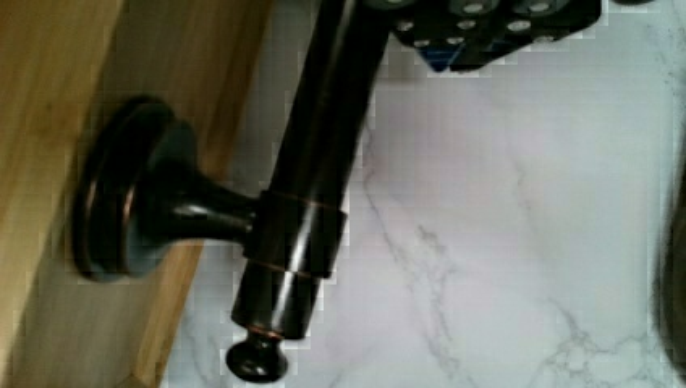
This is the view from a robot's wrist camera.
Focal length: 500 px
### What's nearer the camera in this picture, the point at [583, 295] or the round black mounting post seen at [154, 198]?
From the camera's viewpoint, the closer of the point at [583, 295] and the round black mounting post seen at [154, 198] is the round black mounting post seen at [154, 198].

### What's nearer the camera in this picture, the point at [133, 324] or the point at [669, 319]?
From the camera's viewpoint, the closer of the point at [133, 324] and the point at [669, 319] is the point at [133, 324].

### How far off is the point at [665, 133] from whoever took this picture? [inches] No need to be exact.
The estimated depth of the point at [665, 133] from the camera is 9 inches.

